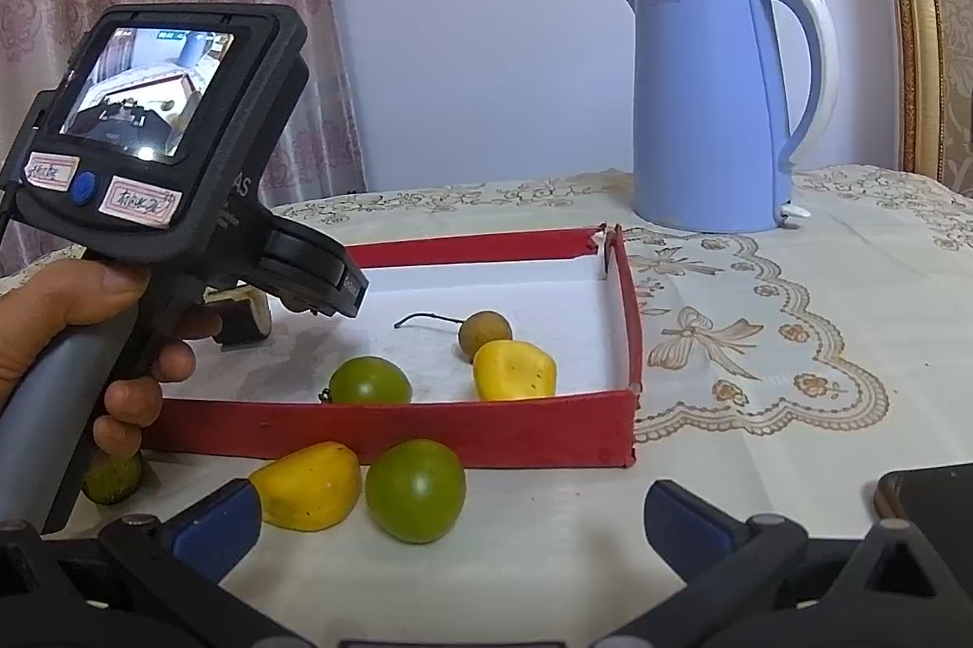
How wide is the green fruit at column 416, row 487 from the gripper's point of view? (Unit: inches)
~1.3 in
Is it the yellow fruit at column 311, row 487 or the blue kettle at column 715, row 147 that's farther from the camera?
the blue kettle
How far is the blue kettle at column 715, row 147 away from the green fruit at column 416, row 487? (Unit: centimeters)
~38.8 cm
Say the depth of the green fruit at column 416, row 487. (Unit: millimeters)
~183 mm
